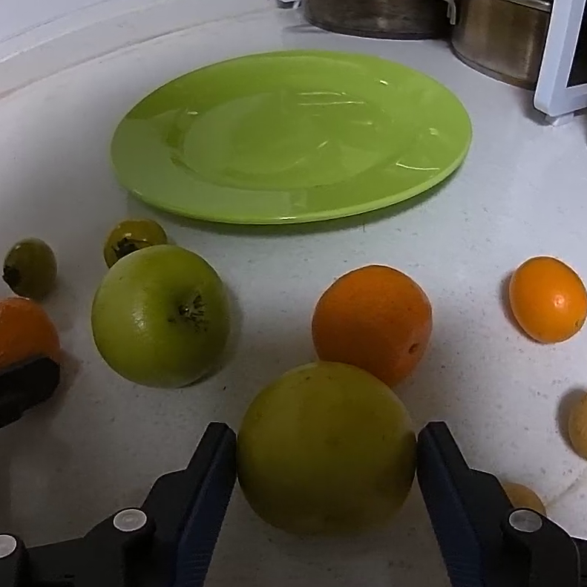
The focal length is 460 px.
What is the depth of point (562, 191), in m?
0.24
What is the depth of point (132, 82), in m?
0.36
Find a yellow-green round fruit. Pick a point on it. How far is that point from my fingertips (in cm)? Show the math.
Where the fingertips would meet: pixel (329, 435), depth ≈ 12.9 cm
Yellow-green round fruit: pixel (326, 440), depth ≈ 10.1 cm
Ahead = object depth - fingertip depth = 10.1 - 12.9 = -2.8 cm
Right of the fingertips ≈ -0.1 cm
Down from the fingertips ≈ -0.7 cm
Total distance = sqrt(ahead^2 + right^2 + down^2) = sqrt((-2.8)^2 + (-0.1)^2 + (-0.7)^2) = 2.9 cm
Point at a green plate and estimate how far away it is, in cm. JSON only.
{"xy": [289, 135], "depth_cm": 26.7}
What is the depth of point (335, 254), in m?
0.21
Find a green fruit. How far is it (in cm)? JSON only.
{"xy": [161, 306], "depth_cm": 13.5}
